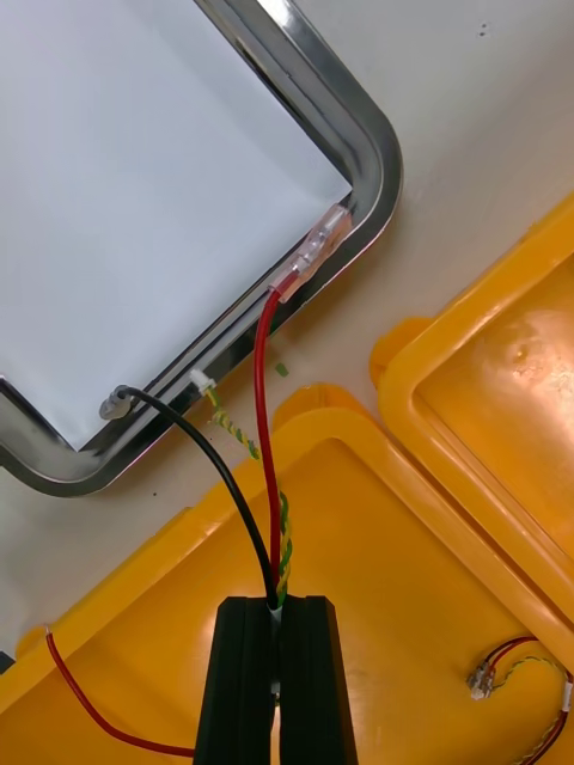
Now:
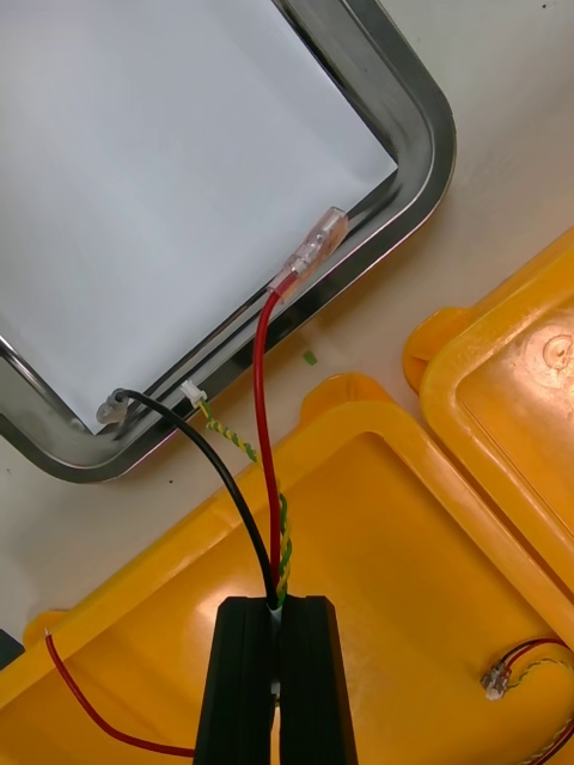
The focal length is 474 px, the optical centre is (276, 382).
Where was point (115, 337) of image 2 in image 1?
[94, 357]
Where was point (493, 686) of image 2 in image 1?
[478, 686]
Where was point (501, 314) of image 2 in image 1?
[449, 322]
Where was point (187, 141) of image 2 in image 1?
[154, 170]
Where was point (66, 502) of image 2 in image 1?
[53, 518]
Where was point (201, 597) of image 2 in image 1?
[185, 604]
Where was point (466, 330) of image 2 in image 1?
[418, 338]
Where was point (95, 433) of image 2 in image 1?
[77, 449]
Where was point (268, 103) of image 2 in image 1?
[229, 132]
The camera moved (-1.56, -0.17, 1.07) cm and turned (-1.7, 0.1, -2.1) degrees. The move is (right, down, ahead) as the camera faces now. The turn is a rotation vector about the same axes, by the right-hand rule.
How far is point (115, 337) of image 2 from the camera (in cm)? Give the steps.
Same point in image 1: (94, 357)
Lens distortion: small
Corrected for the turn = (94, 357) rotated by (1.7, -0.1, 2.1) degrees = (94, 336)
Shift in x = 94 - 115 = -21 px
Pixels from centre = 94 - 276 = -182 px
Depth = (focal length * move right - pixels from centre * move ahead) / shift = (474 * (-1.56) - (-182) * 1.07) / (-21) = (-739.44 - (-194.74)) / (-21) = -544.7 / (-21) = 25.9 cm
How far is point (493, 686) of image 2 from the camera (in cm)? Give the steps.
Same point in image 1: (478, 686)
Lens distortion: too large to triangulate
Depth by eye: about 30.6 cm
